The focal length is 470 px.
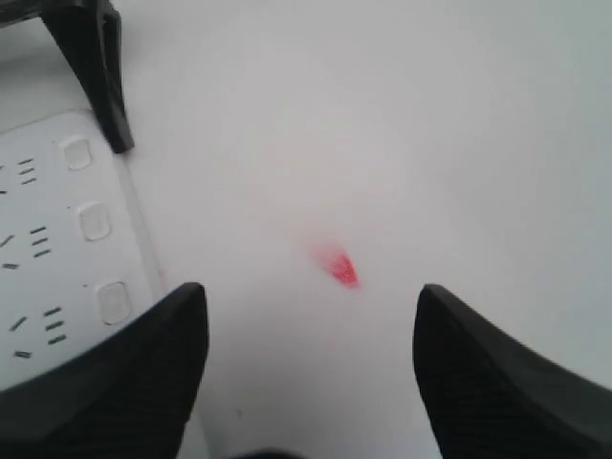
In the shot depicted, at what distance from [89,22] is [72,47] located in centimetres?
1.4

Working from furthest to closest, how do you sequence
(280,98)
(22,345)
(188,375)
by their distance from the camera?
(280,98), (22,345), (188,375)

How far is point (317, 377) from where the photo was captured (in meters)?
0.215

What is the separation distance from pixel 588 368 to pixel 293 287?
0.452 ft

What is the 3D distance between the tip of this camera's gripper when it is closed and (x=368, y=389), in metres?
0.107

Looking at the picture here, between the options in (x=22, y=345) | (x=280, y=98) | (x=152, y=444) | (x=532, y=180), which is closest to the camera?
(x=152, y=444)

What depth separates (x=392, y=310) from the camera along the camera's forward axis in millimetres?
228

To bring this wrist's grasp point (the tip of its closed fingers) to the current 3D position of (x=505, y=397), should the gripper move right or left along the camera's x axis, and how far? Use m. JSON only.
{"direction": "right", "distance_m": 0.029}

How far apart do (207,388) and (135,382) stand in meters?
0.151

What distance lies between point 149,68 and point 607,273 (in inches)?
11.31

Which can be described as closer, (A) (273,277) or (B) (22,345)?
(B) (22,345)

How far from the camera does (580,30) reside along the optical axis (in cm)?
30.7

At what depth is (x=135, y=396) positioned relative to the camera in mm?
75

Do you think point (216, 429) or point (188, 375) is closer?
point (188, 375)

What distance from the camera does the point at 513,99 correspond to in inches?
11.16

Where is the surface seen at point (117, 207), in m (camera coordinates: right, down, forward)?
(-0.091, 0.000, 0.229)

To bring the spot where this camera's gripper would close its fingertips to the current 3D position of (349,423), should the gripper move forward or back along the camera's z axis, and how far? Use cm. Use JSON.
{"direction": "forward", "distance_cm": 8.6}

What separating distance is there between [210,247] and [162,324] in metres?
0.158

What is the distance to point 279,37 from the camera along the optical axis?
317 millimetres

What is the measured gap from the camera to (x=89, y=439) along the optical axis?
0.059 m

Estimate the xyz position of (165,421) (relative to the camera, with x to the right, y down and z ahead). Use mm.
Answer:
(-27, 41, 92)

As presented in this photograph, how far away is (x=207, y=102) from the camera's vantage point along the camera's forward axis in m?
0.294

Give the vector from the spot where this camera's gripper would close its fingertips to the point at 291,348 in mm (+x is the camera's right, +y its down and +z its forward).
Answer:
(-8, 33, 102)

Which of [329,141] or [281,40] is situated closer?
[329,141]

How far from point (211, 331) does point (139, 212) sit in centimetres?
7.3

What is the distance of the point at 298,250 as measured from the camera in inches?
9.64

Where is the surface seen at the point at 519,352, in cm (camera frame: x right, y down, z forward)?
(3.8, 2.6, 8.4)
